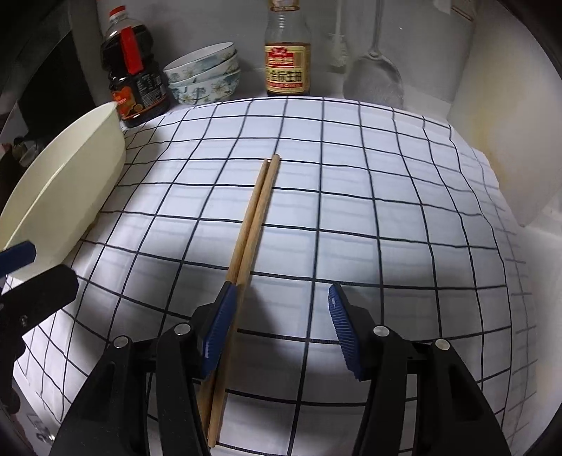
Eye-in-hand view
farther object (point (345, 271) | the checked cloth at (369, 196)) = checked cloth at (369, 196)
point (298, 372) z-depth (millimeters) = 106
point (367, 87) range from camera (millimeters) = 226
range to point (404, 242) (millimeters) = 149
point (264, 85) range from camera (millimeters) = 313
camera proximity point (463, 236) vs point (391, 346) = point (391, 346)
the checked cloth at (369, 196) ↔ point (367, 87) distance (millimeters) = 186
